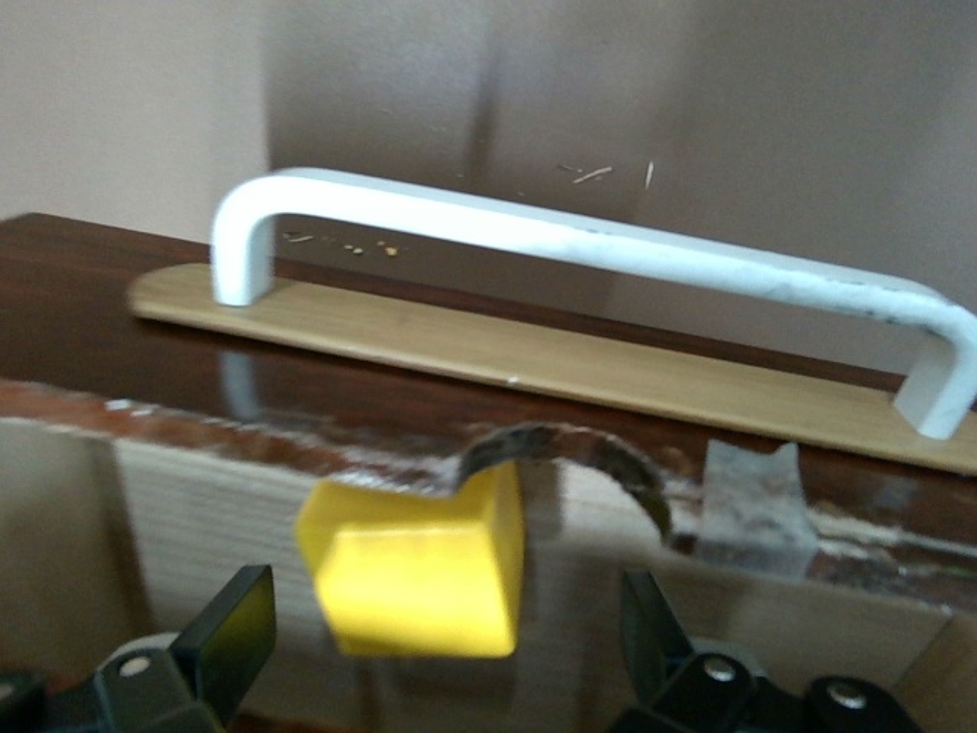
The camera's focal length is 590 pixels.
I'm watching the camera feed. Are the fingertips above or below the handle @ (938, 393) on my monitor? below
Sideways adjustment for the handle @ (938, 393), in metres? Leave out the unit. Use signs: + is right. +0.107
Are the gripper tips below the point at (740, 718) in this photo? no
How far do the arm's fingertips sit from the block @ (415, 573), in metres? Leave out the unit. 0.022
